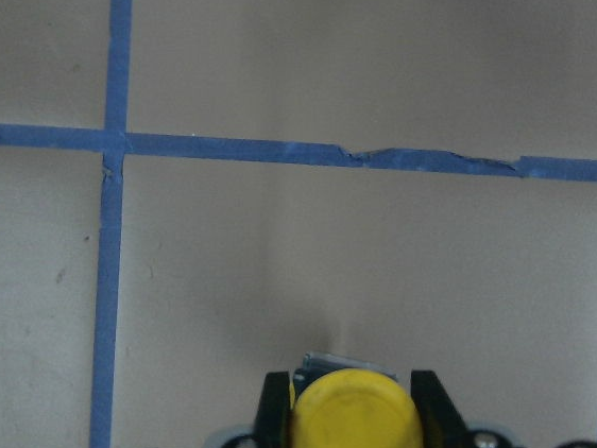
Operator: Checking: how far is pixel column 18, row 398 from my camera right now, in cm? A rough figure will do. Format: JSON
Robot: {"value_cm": 24}
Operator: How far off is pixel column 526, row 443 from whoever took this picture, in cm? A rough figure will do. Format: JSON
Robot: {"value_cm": 23}
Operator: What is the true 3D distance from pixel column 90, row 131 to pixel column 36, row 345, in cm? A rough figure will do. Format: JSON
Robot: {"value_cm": 10}
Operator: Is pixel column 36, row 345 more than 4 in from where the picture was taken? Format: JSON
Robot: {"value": true}
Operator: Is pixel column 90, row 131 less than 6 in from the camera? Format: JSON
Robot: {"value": false}
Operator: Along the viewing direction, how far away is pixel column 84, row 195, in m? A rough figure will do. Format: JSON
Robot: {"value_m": 0.23}
